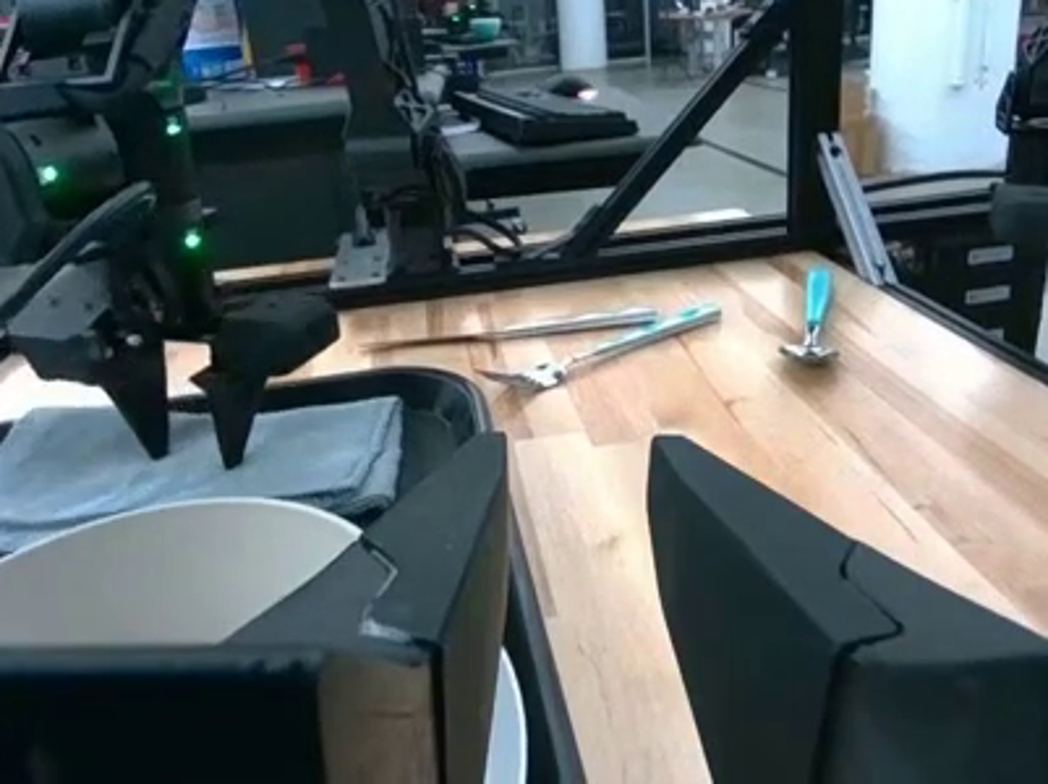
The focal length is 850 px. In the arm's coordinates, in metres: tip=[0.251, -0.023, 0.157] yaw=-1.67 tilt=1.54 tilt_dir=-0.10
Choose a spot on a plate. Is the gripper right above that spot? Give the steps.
Plate: pixel (131, 563)
Where the gripper would land: below the image
Gap right in the image ≈ -0.174 m
Gap up in the image ≈ 0.187 m
Image right, in the arm's axes = (cos(yaw), sin(yaw)) = (cos(-1.67), sin(-1.67)) = (-0.099, -0.995)
Image up, in the arm's axes = (-sin(yaw), cos(yaw)) = (0.995, -0.099)
Move = gap right * image right + gap up * image up = -0.174 * (-0.099, -0.995) + 0.187 * (0.995, -0.099) = (0.203, 0.155) m
Goal = tip + move = (0.251, -0.023) + (0.203, 0.155) = (0.454, 0.132) m
Distance to move = sqrt(0.203^2 + 0.155^2) = 0.255 m
Lined up (within 0.02 m)? 0.255 >= 0.02, so no
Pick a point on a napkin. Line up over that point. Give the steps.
Napkin: pixel (168, 471)
Where the gripper would land: below the image
Gap right in the image ≈ -0.215 m
Gap up in the image ≈ 0.317 m
Image right, in the arm's axes = (cos(yaw), sin(yaw)) = (cos(-1.67), sin(-1.67)) = (-0.099, -0.995)
Image up, in the arm's axes = (-sin(yaw), cos(yaw)) = (0.995, -0.099)
Move = gap right * image right + gap up * image up = -0.215 * (-0.099, -0.995) + 0.317 * (0.995, -0.099) = (0.337, 0.183) m
Goal = tip + move = (0.251, -0.023) + (0.337, 0.183) = (0.588, 0.160) m
Distance to move = sqrt(0.337^2 + 0.183^2) = 0.383 m
Lined up already (within 0.02 m)? 0.383 >= 0.02, so no
